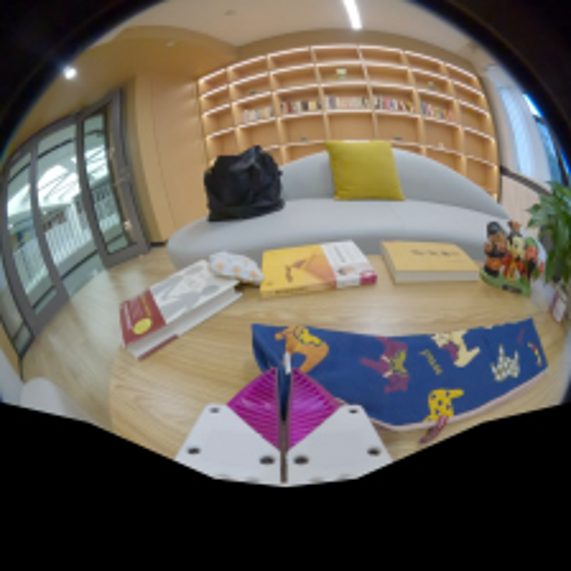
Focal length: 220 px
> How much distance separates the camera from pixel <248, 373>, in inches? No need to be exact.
10 inches
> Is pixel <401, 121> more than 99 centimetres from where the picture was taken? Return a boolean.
True
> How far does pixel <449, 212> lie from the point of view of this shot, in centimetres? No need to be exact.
89 centimetres
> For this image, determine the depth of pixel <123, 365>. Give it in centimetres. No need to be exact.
27 centimetres
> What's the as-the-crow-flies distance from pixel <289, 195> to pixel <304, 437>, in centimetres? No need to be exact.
132 centimetres
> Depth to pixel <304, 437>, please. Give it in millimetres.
76 millimetres
